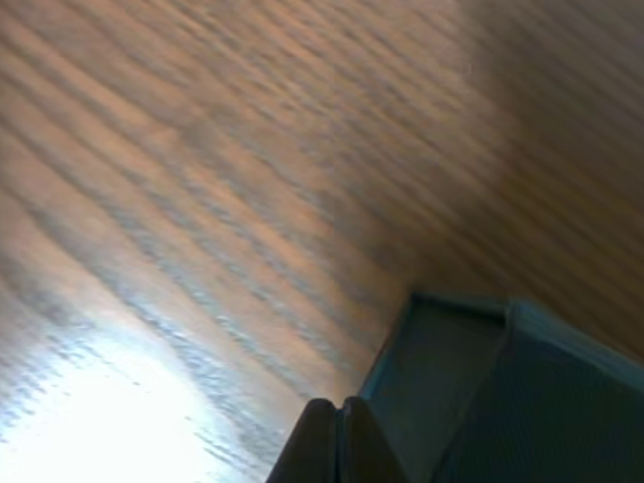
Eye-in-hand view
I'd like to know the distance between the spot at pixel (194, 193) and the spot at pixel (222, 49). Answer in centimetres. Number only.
4.7
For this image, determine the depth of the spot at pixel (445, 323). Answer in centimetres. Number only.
16.5
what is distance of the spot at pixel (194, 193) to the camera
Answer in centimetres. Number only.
16.6
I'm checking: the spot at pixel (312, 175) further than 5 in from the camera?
yep
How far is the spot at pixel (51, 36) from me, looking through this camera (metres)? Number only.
0.167
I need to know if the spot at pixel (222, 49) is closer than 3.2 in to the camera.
nope
